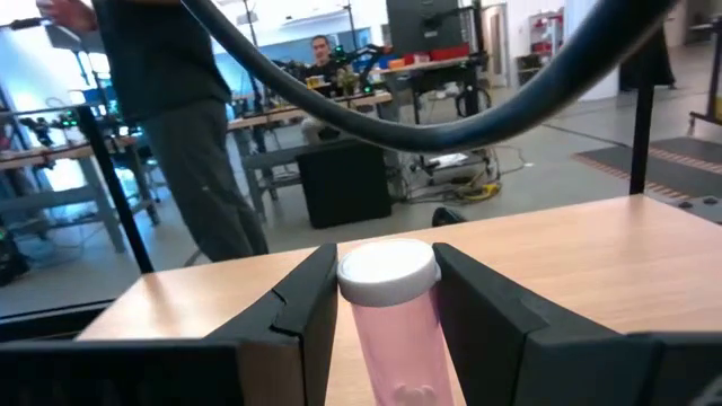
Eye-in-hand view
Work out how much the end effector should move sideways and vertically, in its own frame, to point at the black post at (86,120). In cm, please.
You'd move 19.3 centimetres to the left and 2.0 centimetres up.

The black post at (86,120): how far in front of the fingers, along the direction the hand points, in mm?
149 millimetres along the approach axis.

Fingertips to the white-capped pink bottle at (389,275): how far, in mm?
17 millimetres.

